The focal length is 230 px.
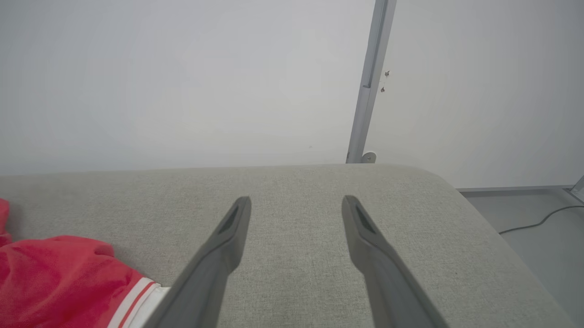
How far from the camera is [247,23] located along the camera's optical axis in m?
0.425

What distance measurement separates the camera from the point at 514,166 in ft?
2.448

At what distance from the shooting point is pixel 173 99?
48.2cm

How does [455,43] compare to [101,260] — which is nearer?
[101,260]

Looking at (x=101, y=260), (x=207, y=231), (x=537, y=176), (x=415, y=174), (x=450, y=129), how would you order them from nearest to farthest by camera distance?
(x=101, y=260)
(x=207, y=231)
(x=415, y=174)
(x=450, y=129)
(x=537, y=176)

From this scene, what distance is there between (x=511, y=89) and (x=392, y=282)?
31.99 inches

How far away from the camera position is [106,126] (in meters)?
0.495

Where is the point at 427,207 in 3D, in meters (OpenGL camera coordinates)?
(0.200, -0.067, -0.327)

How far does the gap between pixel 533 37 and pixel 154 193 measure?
909 millimetres

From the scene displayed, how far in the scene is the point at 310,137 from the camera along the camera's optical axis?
57.8cm

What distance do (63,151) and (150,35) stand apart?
368 mm

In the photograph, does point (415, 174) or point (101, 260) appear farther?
point (415, 174)

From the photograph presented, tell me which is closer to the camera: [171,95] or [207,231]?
[207,231]

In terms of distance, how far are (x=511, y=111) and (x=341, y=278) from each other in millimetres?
757

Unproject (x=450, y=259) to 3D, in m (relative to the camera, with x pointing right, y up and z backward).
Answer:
(0.185, -0.113, -0.255)

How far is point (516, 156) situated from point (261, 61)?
0.873 meters

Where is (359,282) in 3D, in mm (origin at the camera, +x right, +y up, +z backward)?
(70, -123, -229)

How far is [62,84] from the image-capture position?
43.1 cm

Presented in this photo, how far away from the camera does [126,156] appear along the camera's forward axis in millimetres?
538

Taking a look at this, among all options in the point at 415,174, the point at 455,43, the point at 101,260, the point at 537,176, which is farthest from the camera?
the point at 537,176

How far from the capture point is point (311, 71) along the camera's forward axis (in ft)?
1.610

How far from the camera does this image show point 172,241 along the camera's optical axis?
0.879ft
